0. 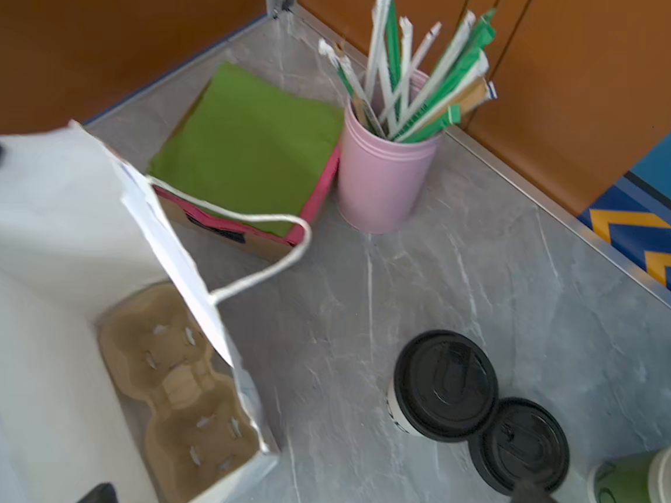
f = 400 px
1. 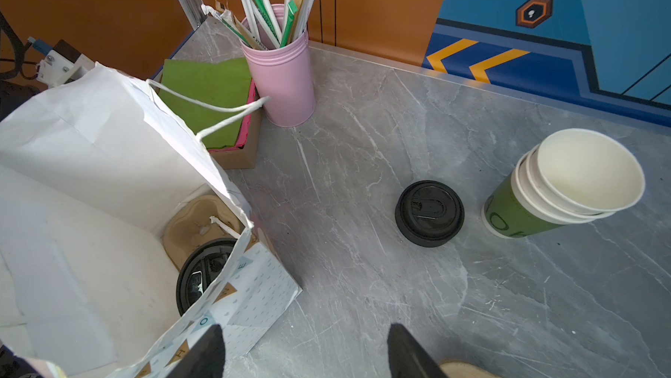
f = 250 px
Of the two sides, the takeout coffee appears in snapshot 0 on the right.
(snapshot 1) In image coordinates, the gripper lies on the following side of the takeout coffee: right.
